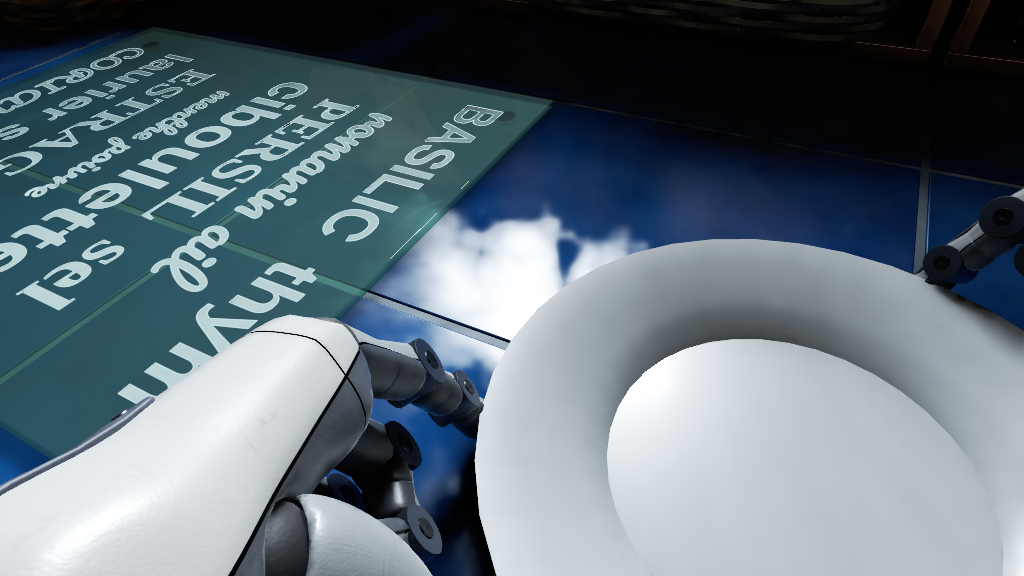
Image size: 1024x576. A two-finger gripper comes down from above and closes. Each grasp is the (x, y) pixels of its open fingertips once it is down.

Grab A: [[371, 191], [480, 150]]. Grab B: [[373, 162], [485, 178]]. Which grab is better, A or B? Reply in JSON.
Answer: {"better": "B", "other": "blocked"}

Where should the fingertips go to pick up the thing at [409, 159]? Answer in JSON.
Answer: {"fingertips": [[390, 159], [470, 175]]}

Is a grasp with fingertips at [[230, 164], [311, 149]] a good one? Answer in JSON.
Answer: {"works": true}

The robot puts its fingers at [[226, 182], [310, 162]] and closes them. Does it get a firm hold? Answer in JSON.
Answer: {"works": false, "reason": "blocked"}

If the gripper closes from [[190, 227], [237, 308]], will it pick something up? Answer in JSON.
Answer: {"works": false, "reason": "blocked"}

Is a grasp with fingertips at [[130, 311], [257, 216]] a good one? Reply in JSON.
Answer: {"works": false, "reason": "blocked"}

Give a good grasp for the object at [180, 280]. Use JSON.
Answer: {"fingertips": [[134, 295], [258, 246]]}

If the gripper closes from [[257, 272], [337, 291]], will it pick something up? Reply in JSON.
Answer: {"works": true}

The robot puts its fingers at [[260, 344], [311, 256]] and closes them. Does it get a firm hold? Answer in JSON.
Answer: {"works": true}

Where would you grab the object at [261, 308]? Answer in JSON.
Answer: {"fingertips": [[212, 322], [341, 275]]}

